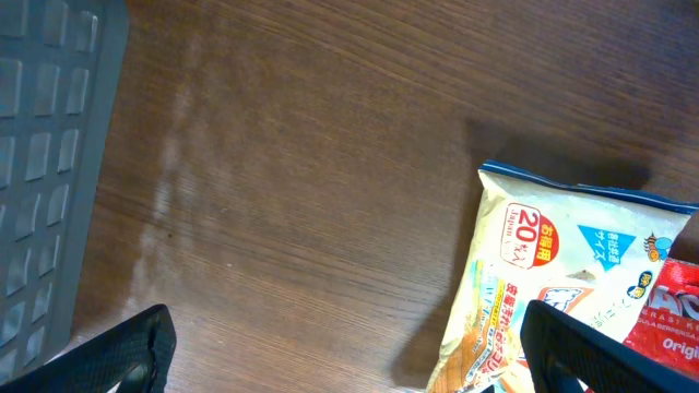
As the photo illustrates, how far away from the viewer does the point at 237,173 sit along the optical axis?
26.3 centimetres

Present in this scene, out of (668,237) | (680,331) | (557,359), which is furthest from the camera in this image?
(680,331)

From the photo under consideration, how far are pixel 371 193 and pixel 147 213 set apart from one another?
0.572 feet

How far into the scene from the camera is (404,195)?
0.260 meters

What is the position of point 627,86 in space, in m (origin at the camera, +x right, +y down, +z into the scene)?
(0.185, -0.074, 0.235)

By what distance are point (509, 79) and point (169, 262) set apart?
0.288 metres

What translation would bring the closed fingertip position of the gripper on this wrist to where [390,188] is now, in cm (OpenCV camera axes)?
(3.0, -4.0, 16.4)

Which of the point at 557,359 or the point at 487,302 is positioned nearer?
the point at 557,359

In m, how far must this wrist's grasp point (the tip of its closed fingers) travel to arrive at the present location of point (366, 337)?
0.208

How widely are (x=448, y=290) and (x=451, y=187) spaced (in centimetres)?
8.1

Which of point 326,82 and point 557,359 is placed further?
point 326,82

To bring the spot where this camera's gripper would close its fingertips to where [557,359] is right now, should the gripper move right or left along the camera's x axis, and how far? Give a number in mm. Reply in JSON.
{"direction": "right", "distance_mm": 48}

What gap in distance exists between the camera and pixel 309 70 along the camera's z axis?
245 millimetres

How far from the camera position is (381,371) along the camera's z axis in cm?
29.2

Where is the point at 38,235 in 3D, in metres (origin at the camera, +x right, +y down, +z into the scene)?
(-0.195, 0.024, 0.219)

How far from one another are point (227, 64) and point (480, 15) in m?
0.174

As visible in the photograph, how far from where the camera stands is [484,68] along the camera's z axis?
0.238m

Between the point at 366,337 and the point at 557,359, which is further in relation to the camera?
the point at 366,337

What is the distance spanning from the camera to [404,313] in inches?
11.02

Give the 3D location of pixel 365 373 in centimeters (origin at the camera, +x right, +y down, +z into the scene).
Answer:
(1.2, 14.7, 29.4)

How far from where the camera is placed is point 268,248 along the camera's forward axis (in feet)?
0.901

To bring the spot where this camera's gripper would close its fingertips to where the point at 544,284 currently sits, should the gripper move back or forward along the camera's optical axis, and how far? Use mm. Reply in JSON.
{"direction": "forward", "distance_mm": 121}

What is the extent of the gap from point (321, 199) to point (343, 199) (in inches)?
0.64

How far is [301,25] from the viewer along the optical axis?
0.239 metres

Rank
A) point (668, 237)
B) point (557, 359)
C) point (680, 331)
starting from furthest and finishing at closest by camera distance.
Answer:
point (680, 331)
point (668, 237)
point (557, 359)

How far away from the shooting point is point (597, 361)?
0.225ft

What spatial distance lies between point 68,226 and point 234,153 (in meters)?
0.127
